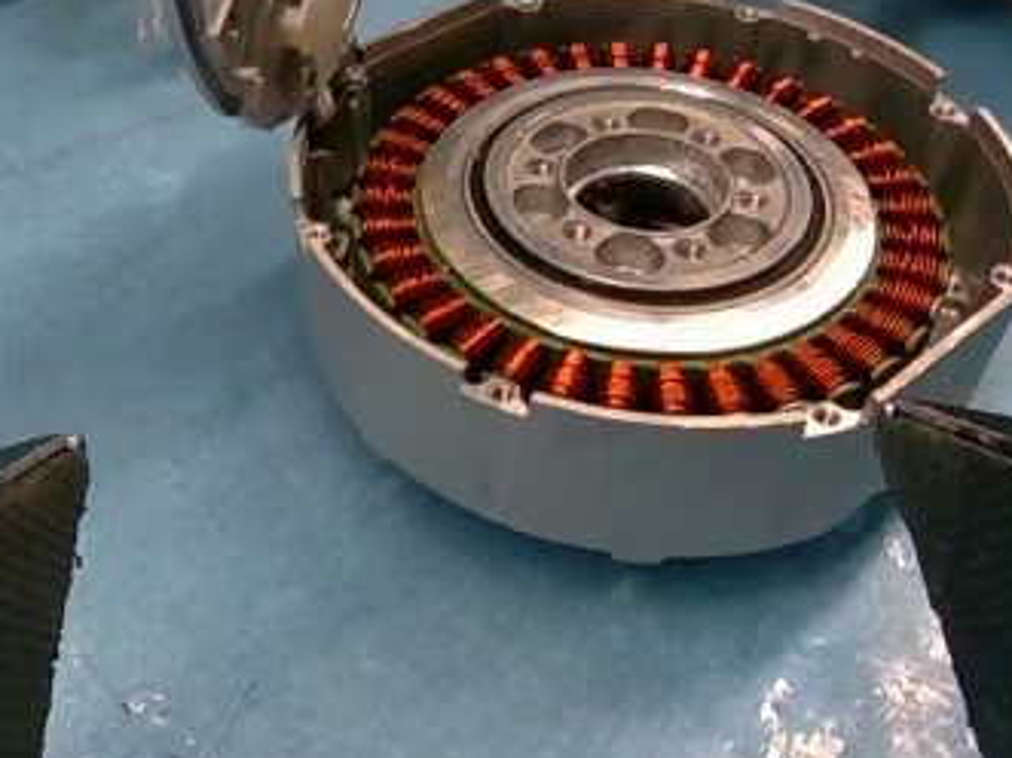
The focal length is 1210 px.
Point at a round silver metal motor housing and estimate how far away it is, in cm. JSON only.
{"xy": [729, 239], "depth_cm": 15.4}
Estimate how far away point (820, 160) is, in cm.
16.1
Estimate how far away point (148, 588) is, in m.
0.141
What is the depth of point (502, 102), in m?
0.173
